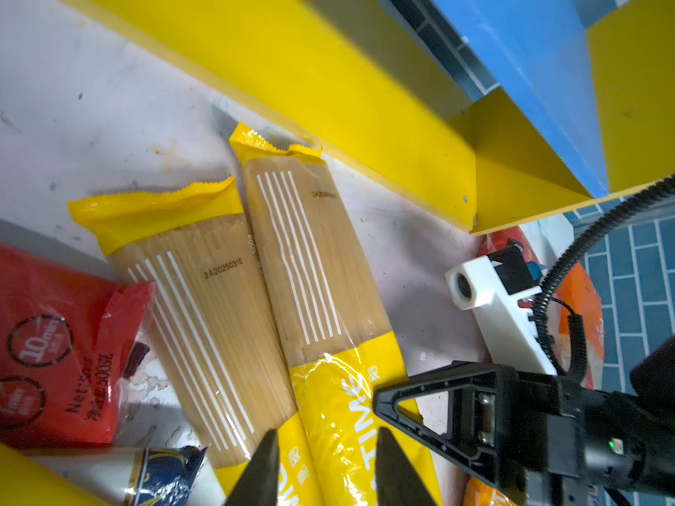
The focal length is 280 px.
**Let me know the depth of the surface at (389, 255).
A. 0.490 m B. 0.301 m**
B. 0.301 m

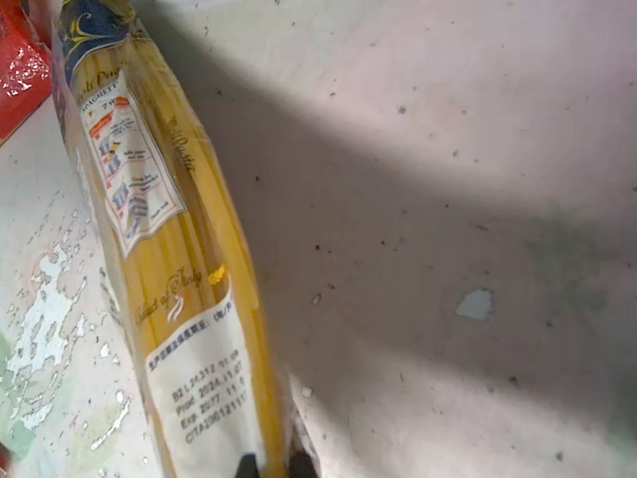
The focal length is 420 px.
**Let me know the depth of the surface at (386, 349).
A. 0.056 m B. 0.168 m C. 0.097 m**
B. 0.168 m

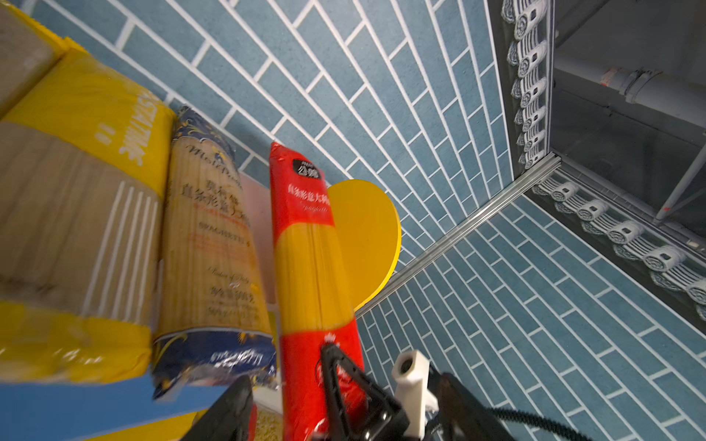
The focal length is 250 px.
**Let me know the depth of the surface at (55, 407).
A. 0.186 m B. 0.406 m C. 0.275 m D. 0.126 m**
C. 0.275 m

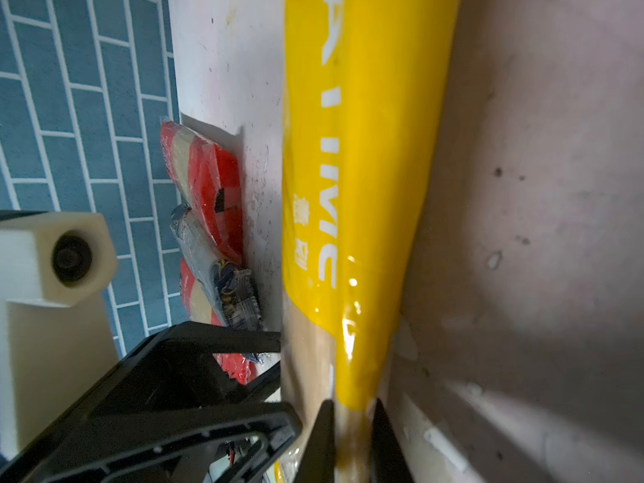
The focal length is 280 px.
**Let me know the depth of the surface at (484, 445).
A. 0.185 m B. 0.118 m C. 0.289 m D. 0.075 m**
D. 0.075 m

